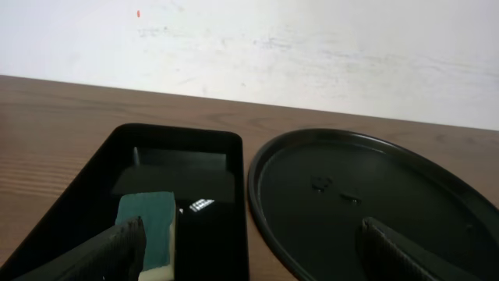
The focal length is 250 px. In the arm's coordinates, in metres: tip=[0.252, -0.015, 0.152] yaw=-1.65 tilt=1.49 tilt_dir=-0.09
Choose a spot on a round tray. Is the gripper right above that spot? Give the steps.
Round tray: pixel (333, 176)
Spot straight below the gripper: below the picture
Offset right in the picture: about 0.155 m
Offset up in the picture: about 0.255 m
Picture right, in the arm's axes = (cos(yaw), sin(yaw)) = (cos(-1.65), sin(-1.65)) = (-0.079, -0.997)
Picture up, in the arm's axes = (-sin(yaw), cos(yaw)) = (0.997, -0.079)
Move = offset right * picture right + offset up * picture up = 0.155 * (-0.079, -0.997) + 0.255 * (0.997, -0.079) = (0.242, -0.175) m
Target = tip + move = (0.252, -0.015) + (0.242, -0.175) = (0.494, -0.190) m
Length of the move = sqrt(0.242^2 + (-0.175)^2) = 0.299 m
Lined up (within 0.02 m)? 0.299 >= 0.02, so no
